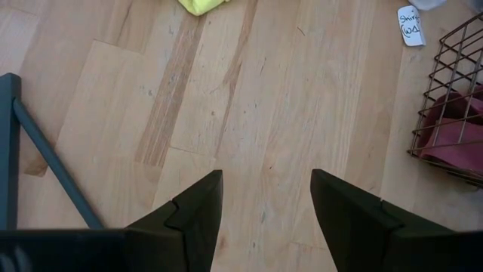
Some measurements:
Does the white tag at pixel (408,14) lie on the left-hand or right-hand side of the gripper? That's right.
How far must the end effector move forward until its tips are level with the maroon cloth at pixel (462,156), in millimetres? Around 124mm to go.
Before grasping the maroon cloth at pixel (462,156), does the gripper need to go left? no
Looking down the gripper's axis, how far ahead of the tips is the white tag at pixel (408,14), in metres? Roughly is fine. I'd say 0.24m.
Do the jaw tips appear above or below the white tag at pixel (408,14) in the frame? The jaw tips appear below the white tag at pixel (408,14) in the frame.
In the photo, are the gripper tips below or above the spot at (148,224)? In the photo, the gripper tips are above the spot at (148,224).
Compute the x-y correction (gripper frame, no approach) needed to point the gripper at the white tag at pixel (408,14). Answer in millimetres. The in-plane displacement from the gripper axis to the white tag at pixel (408,14) amounts to 197mm to the right and 92mm up.
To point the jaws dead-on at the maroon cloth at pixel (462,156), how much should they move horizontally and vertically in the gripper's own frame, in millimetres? The gripper should go 210mm to the right and 47mm down.
